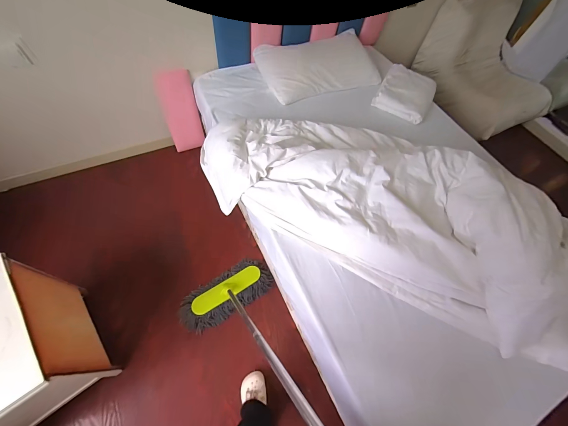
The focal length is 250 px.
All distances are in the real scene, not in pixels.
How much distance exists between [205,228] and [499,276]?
1.363 m

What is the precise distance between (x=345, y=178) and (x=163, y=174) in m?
1.405

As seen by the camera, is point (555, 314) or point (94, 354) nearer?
point (555, 314)

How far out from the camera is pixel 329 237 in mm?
916

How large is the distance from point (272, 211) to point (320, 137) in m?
0.442

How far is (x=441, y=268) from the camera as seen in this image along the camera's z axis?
2.839 ft

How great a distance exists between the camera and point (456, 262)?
835 millimetres

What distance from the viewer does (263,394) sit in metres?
1.046

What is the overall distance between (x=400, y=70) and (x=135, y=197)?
75.40 inches

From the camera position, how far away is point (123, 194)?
1.823 meters

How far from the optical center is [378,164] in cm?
94.2

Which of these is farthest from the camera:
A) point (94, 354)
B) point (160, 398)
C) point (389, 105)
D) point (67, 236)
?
point (67, 236)

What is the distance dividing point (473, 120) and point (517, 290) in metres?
1.470

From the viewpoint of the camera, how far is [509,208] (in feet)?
2.603

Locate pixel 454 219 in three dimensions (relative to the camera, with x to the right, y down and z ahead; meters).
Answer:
(0.617, 0.025, 0.911)

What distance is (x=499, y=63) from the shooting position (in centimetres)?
188.1

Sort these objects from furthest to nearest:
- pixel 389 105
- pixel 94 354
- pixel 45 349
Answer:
1. pixel 389 105
2. pixel 94 354
3. pixel 45 349

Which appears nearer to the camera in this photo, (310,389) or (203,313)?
(310,389)

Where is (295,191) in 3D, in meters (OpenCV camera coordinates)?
(0.042, -0.079, 0.926)

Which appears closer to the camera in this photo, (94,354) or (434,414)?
(434,414)

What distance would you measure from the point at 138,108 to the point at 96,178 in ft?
2.015

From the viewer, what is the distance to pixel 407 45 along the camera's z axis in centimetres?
194.6

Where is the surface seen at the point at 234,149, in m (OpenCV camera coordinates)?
(-0.209, -0.267, 1.060)
